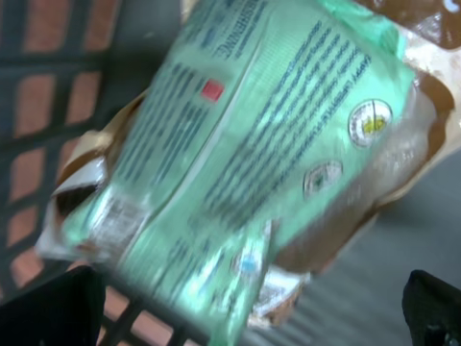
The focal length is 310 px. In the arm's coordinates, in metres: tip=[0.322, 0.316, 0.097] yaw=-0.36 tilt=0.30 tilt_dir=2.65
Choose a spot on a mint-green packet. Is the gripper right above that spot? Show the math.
Mint-green packet: pixel (275, 100)
Spot straight below the gripper: (255, 264)
Offset right in the image: about 0.004 m
Offset up in the image: about 0.053 m
Image right, in the arm's axes = (cos(yaw), sin(yaw)) = (cos(-0.36), sin(-0.36)) = (0.936, -0.352)
Image up, in the arm's axes = (-sin(yaw), cos(yaw)) = (0.352, 0.936)
Move = offset right * image right + offset up * image up = 0.004 * (0.936, -0.352) + 0.053 * (0.352, 0.936) = (0.022, 0.048) m
New position = tip + move = (0.322, 0.316) + (0.022, 0.048) = (0.344, 0.364) m
Distance to move = sqrt(0.022^2 + 0.048^2) = 0.053 m
Lined up (within 0.02 m)? 0.053 >= 0.02, so no
